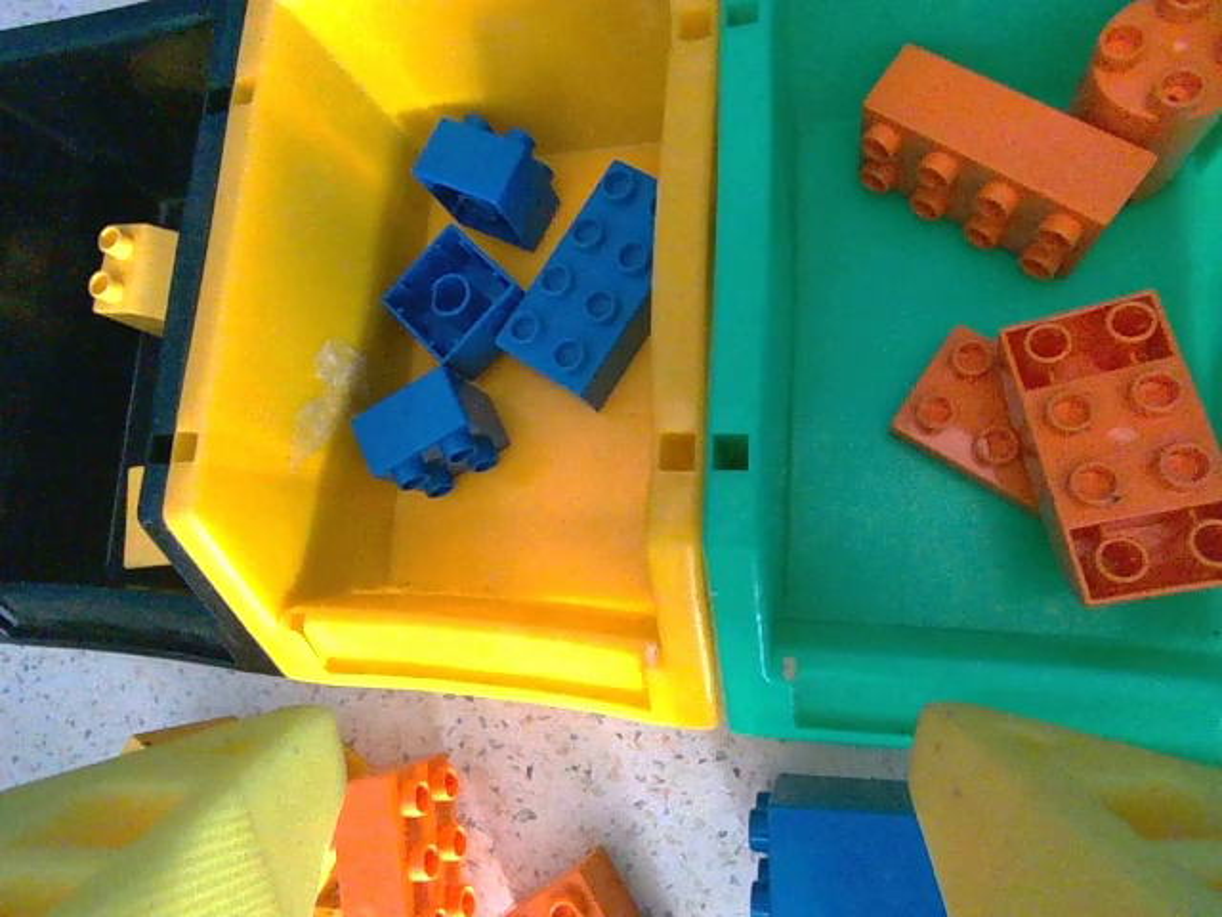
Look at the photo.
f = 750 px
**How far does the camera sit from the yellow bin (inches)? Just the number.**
8.6

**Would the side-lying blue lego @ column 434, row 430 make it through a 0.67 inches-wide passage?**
No

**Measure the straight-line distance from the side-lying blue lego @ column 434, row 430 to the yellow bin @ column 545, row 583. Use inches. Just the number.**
2.2

